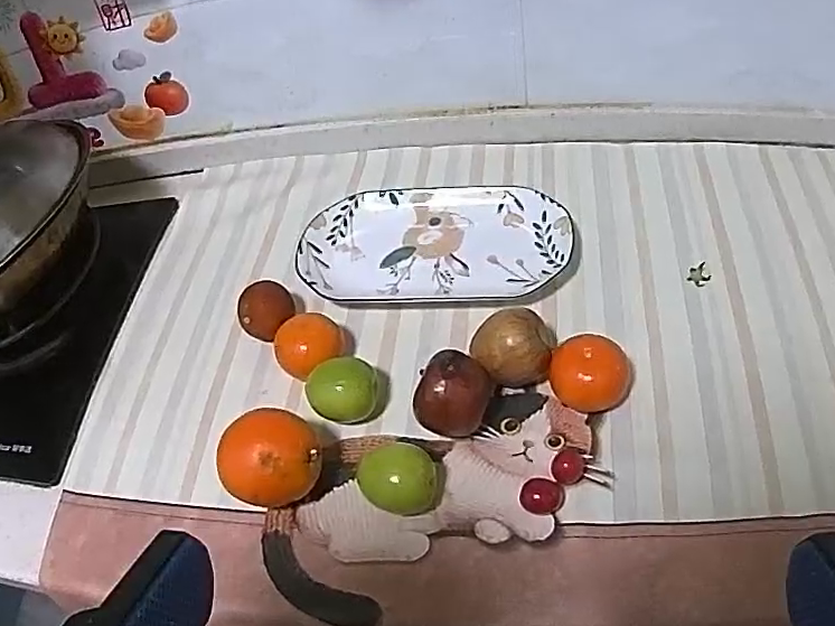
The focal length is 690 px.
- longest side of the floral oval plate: 28.0 centimeters
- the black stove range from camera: 61.2 centimeters
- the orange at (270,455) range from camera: 49.1 centimeters
